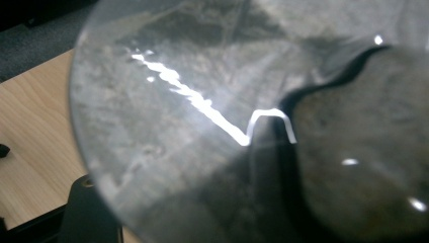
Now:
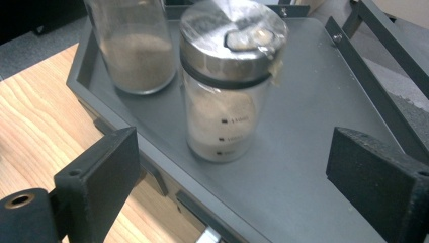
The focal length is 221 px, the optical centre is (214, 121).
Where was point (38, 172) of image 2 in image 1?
[54, 170]
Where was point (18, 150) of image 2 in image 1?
[33, 148]
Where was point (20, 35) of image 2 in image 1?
[10, 26]
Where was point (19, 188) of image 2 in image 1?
[37, 185]
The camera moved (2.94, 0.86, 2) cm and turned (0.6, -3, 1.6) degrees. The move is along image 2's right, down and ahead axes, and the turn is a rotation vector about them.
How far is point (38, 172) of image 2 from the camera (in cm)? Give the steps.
In image 1: (54, 170)
Lens distortion: small
Without the rotation = (54, 170) rotated by (-0.6, 3, -1.6) degrees = (72, 175)
Shift in x = 72 - 38 = 34 px
Pixels from centre = 72 - 214 = -142 px
Depth = (focal length × move right - pixels from centre × move ahead) / shift = (221 × 2.94 - (-142) × 2) / 34 = (649.74 - (-284)) / 34 = 933.74 / 34 = 27.5 cm
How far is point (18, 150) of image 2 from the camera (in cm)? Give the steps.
In image 1: (33, 148)
Lens distortion: small
Without the rotation = (33, 148) rotated by (-0.6, 3, -1.6) degrees = (52, 154)
Shift in x = 52 - 18 = 34 px
Pixels from centre = 52 - 214 = -162 px
Depth = (focal length × move right - pixels from centre × move ahead) / shift = (221 × 2.94 - (-162) × 2) / 34 = (649.74 - (-324)) / 34 = 973.74 / 34 = 28.6 cm
